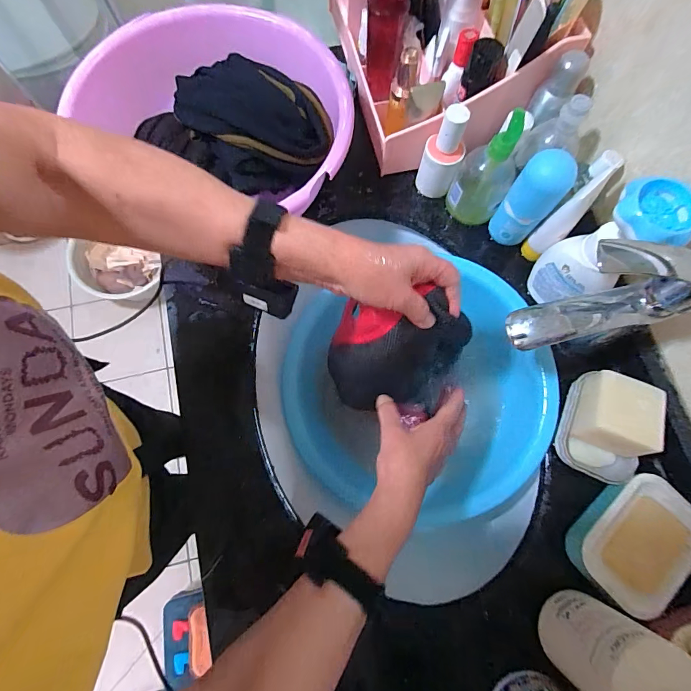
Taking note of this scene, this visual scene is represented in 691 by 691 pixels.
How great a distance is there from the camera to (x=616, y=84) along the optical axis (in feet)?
1.322

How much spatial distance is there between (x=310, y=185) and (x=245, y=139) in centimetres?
9.7

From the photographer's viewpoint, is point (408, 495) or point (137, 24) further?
point (137, 24)

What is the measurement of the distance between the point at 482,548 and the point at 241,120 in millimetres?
580

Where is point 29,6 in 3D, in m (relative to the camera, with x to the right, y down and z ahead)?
(-0.985, -1.057, 1.160)

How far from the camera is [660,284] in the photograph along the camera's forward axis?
0.328m

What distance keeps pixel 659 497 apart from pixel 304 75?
0.650 meters

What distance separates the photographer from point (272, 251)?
0.278 meters

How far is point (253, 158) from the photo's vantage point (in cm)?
44.1

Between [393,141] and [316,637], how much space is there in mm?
516

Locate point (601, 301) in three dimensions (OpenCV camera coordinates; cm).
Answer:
(24.3, -4.2, 35.4)

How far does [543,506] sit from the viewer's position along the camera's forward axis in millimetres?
431

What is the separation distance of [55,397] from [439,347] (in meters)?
0.387

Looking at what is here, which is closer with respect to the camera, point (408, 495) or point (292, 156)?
point (408, 495)

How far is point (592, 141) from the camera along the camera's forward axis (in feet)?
1.470

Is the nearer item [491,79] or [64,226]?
[64,226]

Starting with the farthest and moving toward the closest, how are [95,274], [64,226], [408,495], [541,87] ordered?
[95,274], [541,87], [408,495], [64,226]

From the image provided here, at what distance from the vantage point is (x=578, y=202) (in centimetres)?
42.2

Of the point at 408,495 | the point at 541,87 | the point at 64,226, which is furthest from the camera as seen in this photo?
the point at 541,87

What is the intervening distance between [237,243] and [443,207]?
1.178 ft

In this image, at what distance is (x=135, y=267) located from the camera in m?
1.250

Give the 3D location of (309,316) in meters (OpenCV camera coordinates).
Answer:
(-0.048, -0.039, 0.501)

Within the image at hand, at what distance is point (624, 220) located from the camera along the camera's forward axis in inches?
13.32
